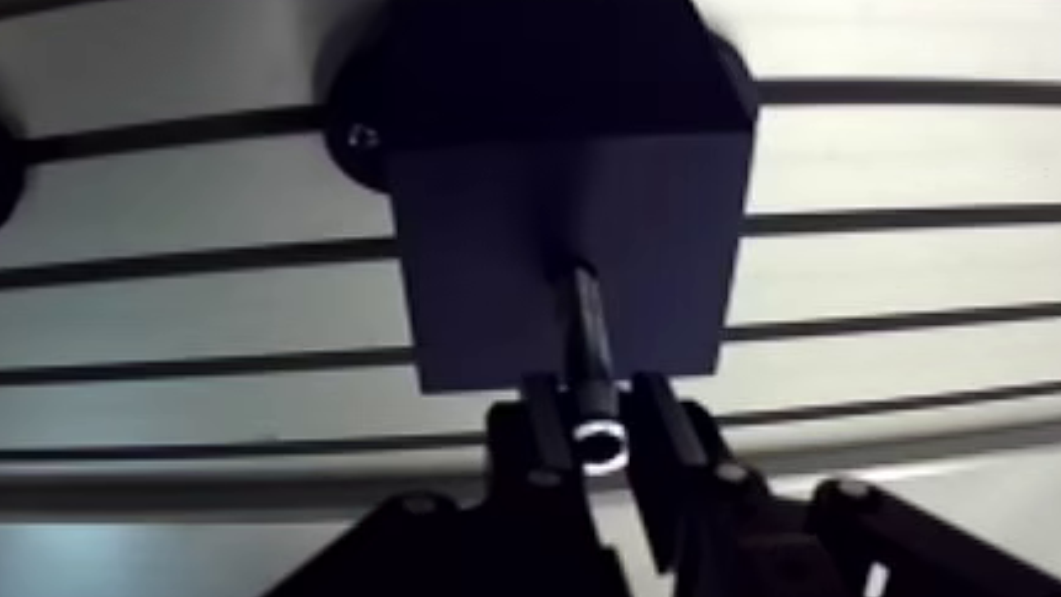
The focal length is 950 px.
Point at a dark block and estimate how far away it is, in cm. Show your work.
Location: (544, 99)
Endpoints: (390, 194), (749, 169)
Apparent size = sqrt((749 - 390)^2 + (194 - 169)^2) = 360 px
True size: about 7.4 cm
Depth = focal length * true size / apparent size = 950 * 7.4 / 360 = 19.5 cm
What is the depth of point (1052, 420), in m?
0.36
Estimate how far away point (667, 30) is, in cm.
20.6
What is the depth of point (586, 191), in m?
0.19
